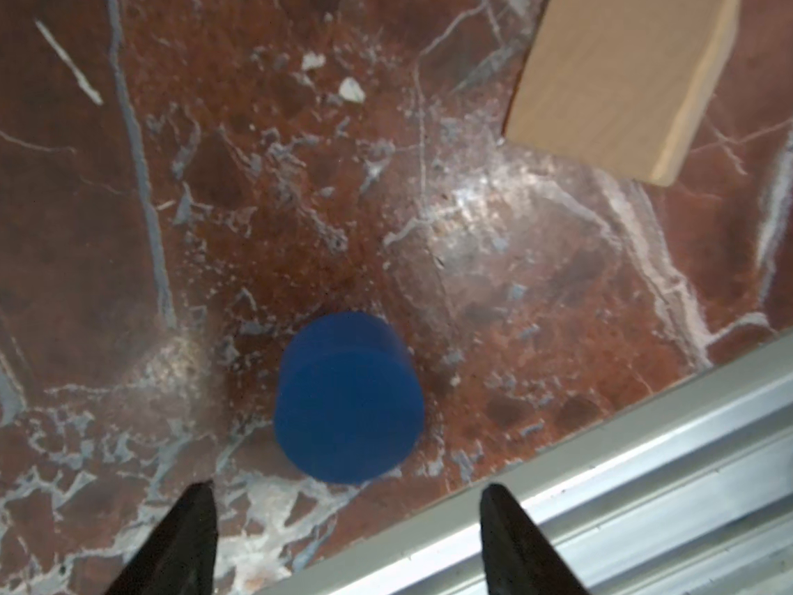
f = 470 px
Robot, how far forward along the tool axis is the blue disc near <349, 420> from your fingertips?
0.008 m from the fingertips.

